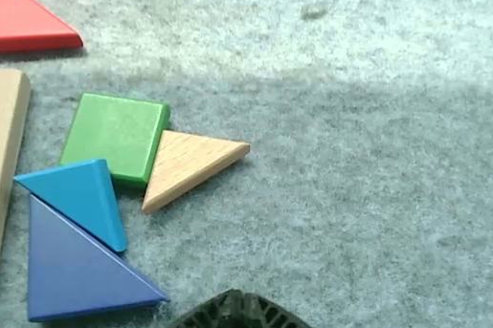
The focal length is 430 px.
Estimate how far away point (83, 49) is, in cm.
18.9
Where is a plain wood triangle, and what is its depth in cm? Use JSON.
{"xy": [189, 163], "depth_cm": 16.4}
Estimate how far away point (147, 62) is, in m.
0.189
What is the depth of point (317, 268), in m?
0.165
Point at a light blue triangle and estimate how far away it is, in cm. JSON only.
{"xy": [82, 197], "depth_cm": 15.5}
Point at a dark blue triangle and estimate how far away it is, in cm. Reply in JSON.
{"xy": [78, 273], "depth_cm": 14.9}
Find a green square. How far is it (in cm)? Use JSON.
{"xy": [117, 134], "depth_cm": 16.6}
